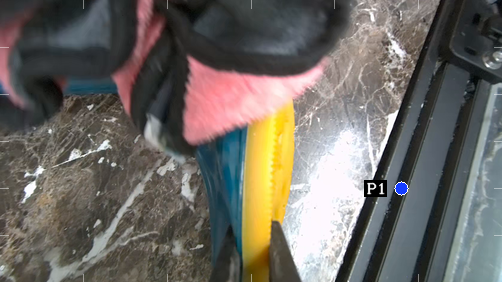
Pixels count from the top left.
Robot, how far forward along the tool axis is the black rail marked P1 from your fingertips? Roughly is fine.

5 cm

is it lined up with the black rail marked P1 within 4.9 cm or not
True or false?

false

